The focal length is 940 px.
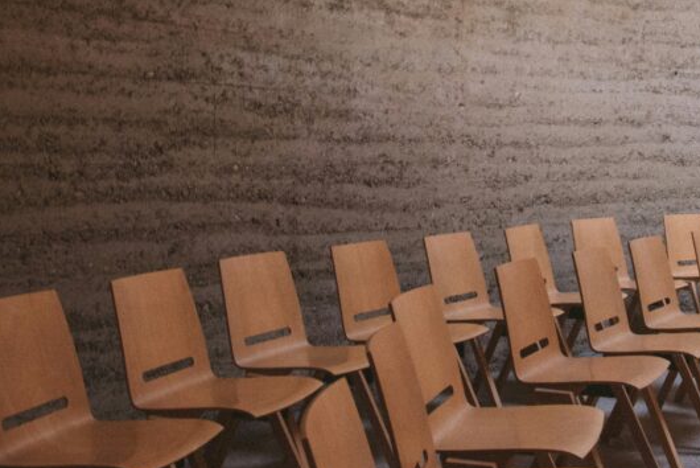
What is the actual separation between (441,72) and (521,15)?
0.83m

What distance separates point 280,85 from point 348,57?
0.51 meters

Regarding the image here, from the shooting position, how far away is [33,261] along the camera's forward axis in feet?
13.8

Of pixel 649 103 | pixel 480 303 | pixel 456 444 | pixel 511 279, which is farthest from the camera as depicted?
pixel 649 103

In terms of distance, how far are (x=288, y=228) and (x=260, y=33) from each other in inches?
41.1

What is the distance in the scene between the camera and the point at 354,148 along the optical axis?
5.39m

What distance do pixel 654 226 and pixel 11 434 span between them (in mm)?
5053

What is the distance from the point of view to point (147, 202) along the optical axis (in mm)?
4570

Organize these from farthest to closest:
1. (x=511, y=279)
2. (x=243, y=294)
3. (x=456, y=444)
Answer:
(x=243, y=294) > (x=511, y=279) > (x=456, y=444)

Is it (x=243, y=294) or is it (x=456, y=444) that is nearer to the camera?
(x=456, y=444)

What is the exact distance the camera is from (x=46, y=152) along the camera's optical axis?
4248 mm

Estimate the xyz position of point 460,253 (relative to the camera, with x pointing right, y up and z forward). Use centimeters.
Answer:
(57, -10, 479)

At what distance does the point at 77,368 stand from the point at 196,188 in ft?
5.24

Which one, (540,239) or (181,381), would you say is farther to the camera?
(540,239)

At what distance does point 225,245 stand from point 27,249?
0.99m

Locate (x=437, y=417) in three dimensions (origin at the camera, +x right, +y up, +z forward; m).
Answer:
(0.27, -0.55, 2.86)

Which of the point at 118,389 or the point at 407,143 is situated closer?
the point at 118,389

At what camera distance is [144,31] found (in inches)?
180

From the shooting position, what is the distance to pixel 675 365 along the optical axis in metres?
4.25

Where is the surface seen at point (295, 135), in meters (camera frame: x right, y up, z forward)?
(-0.29, 0.54, 5.13)

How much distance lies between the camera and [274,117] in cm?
504

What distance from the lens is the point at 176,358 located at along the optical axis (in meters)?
3.63

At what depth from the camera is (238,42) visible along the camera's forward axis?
16.1ft
